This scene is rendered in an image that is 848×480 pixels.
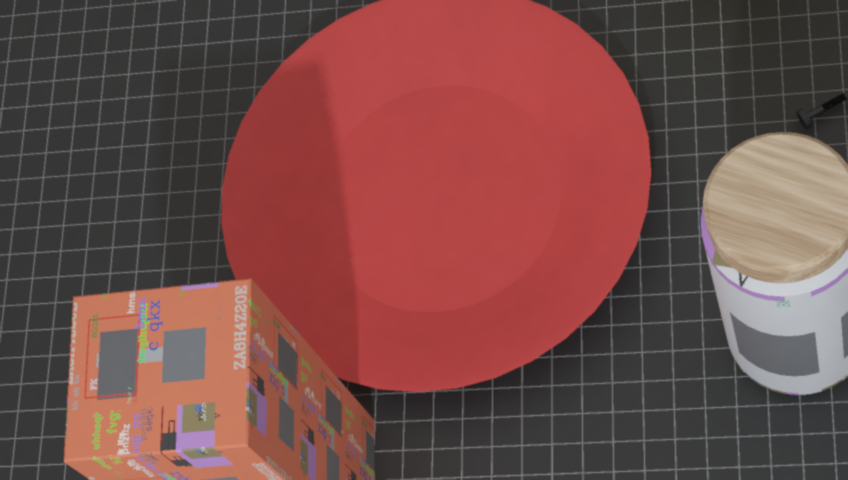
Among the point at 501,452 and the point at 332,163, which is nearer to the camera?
the point at 501,452

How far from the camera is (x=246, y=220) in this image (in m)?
0.91

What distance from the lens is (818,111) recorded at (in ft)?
2.88

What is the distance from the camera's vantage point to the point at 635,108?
0.88 m

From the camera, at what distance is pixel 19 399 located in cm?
92.4

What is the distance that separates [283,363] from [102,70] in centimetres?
30.3

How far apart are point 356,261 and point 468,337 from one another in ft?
0.24

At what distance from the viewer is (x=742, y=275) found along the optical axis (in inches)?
28.40

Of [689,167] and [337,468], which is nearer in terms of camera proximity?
[337,468]

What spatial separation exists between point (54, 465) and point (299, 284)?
0.482 feet

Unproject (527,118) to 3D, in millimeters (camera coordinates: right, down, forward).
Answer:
(50, -59, 915)

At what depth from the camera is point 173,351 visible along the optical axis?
70.4 centimetres

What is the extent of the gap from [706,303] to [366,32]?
0.717 feet

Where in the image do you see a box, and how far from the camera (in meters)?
(205, 391), 0.695 meters

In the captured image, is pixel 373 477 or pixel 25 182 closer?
pixel 373 477

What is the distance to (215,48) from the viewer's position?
975mm

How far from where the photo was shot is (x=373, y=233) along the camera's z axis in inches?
35.83

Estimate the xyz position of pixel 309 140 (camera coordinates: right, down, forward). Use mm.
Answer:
(-57, -49, 931)

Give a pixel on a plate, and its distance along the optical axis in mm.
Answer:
[438,189], 911 mm
